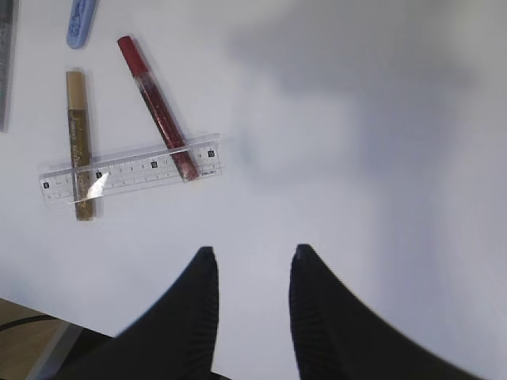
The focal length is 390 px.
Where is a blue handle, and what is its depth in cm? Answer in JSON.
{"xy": [81, 13], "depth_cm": 32.9}
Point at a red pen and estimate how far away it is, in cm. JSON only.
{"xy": [150, 93], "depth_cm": 32.3}
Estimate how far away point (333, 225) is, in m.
0.32
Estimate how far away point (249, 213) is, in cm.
33.4
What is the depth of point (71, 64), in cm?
34.2
